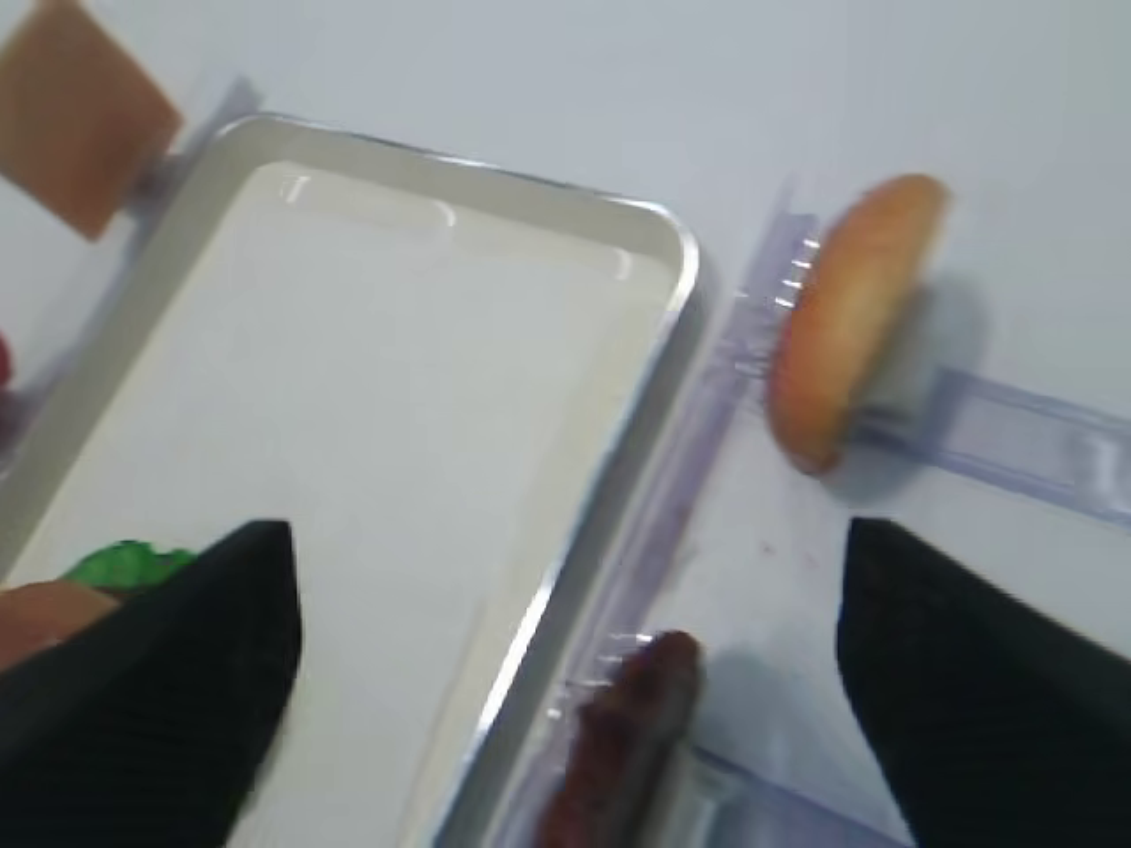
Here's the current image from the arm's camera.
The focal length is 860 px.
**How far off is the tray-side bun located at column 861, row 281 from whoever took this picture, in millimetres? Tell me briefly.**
The camera is separated from the tray-side bun located at column 861, row 281 by 225 millimetres.

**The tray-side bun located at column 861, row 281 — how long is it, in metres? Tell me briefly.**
Taking its longest dimension, the tray-side bun located at column 861, row 281 measures about 0.085 metres.

